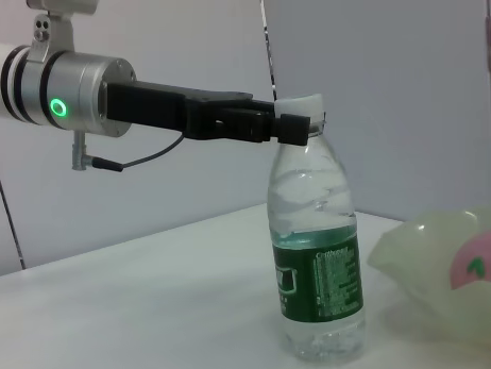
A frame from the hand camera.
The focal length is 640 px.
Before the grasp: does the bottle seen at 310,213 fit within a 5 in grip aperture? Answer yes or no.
Yes.
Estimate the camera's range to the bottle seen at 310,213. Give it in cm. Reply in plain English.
The camera is separated from the bottle seen at 310,213 by 42.8 cm.
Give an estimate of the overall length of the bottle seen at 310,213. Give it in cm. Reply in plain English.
The estimated length of the bottle seen at 310,213 is 18.6 cm.
